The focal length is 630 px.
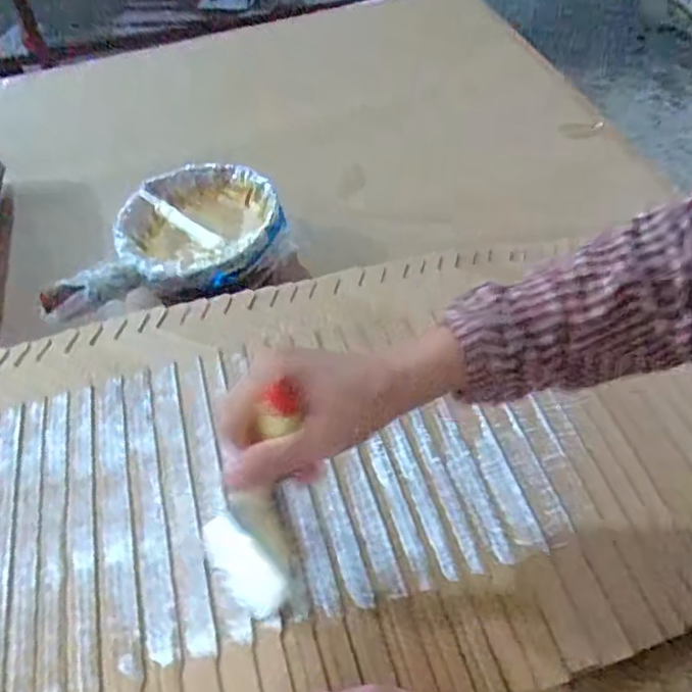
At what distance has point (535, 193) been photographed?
1.125 meters

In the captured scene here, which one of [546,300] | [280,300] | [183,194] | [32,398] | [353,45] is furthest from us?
[353,45]

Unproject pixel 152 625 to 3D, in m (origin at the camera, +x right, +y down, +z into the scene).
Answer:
(-0.129, 0.187, 0.424)

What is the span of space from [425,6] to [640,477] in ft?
2.416

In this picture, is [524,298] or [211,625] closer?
[524,298]

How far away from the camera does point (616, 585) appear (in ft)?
1.490

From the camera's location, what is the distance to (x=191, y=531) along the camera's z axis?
460 mm

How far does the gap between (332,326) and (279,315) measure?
0.057m

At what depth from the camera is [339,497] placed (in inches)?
19.20

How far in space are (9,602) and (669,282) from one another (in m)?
0.471

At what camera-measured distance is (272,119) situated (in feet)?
4.133

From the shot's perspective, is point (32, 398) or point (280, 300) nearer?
point (32, 398)

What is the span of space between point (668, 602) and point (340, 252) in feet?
1.794

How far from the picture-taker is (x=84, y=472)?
0.501 metres

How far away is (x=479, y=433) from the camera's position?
52.1cm

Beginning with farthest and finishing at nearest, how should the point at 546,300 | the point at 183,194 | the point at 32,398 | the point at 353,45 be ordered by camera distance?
the point at 353,45 → the point at 183,194 → the point at 32,398 → the point at 546,300

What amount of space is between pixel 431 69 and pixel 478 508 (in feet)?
2.598

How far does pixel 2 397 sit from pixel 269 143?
89.4 cm

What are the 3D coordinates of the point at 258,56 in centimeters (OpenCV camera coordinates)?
(-16.0, -53.2, 116.7)

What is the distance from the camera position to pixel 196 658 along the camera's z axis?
414 millimetres

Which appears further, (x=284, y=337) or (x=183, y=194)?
(x=183, y=194)

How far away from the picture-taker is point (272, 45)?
1.143m

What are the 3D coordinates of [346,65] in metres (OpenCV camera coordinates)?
(0.001, -0.499, 1.130)
